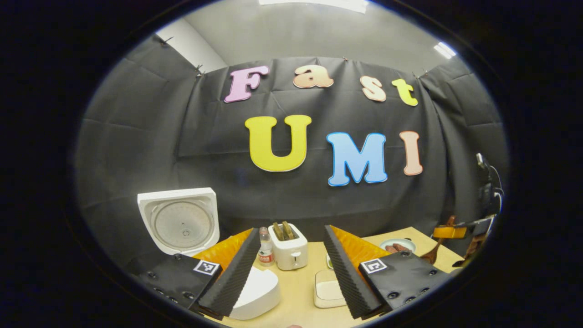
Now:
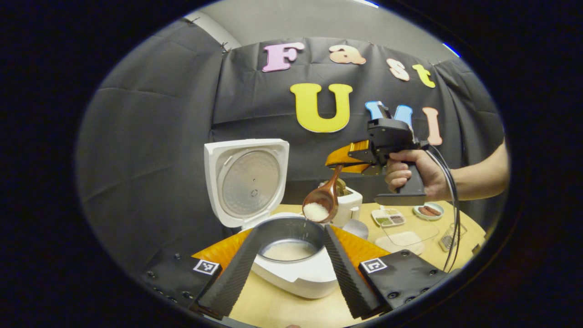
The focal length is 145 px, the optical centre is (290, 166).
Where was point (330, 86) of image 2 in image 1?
[287, 118]
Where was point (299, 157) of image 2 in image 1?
[252, 197]
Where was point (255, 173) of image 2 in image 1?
[183, 219]
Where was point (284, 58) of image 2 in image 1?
[246, 86]
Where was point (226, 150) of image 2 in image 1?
[150, 202]
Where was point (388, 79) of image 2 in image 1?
[358, 102]
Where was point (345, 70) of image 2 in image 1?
[308, 96]
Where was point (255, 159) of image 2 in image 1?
[180, 208]
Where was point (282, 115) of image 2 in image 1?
[237, 152]
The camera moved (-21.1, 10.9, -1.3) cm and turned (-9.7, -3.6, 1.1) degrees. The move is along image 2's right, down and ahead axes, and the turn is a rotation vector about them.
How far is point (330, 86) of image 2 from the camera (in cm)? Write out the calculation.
Match in image 1: (287, 118)
Lens distortion: too large to triangulate
Depth by eye ≈ 71.3 cm
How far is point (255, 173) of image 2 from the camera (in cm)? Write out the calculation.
Match in image 1: (183, 219)
Lens distortion: too large to triangulate
Depth by eye ≈ 39.0 cm
